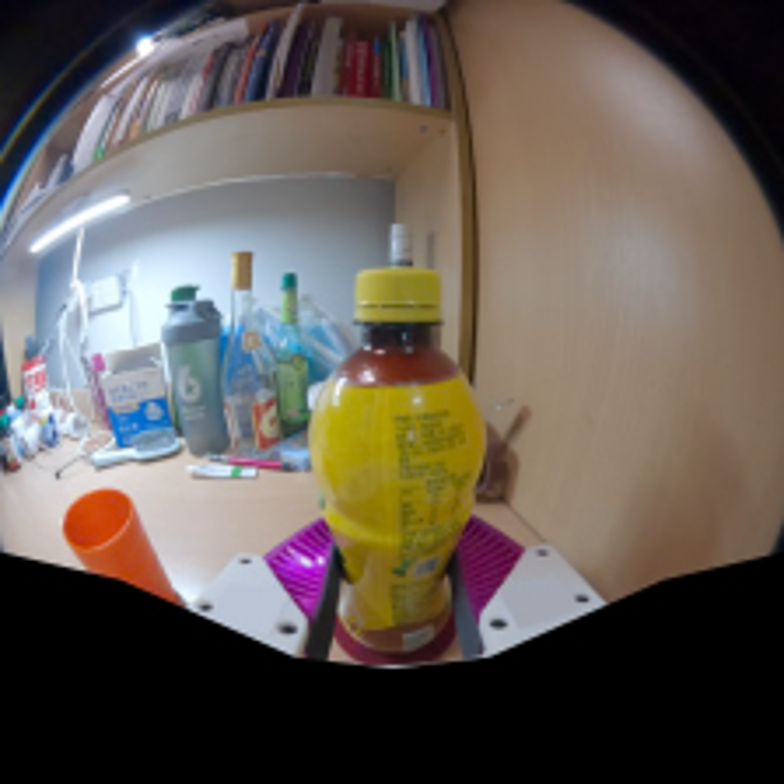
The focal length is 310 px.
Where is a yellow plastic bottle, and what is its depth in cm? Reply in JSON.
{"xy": [397, 428], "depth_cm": 7.4}
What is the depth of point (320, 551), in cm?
10.2
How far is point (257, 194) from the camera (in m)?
0.53
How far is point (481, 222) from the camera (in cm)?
29.2
